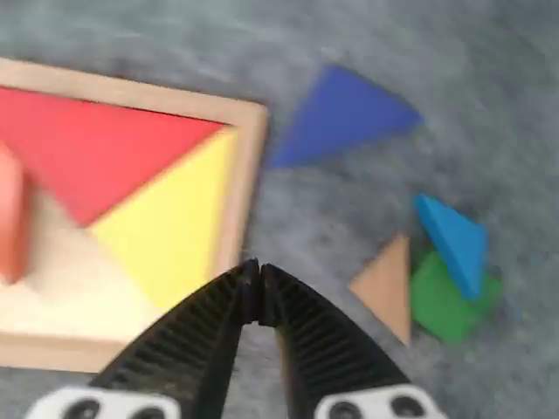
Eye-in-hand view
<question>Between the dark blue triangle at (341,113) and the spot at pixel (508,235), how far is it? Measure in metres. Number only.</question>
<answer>0.10</answer>
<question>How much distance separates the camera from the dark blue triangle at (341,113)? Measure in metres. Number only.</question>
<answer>0.15</answer>
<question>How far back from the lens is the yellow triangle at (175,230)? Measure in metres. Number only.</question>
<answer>0.16</answer>
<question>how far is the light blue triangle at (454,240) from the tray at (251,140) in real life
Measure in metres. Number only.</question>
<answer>0.09</answer>
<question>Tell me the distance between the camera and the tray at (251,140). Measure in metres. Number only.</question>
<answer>0.15</answer>
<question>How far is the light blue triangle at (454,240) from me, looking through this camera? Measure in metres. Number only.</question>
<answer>0.16</answer>
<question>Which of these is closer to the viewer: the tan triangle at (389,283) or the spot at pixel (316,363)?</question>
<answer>spot at pixel (316,363)</answer>
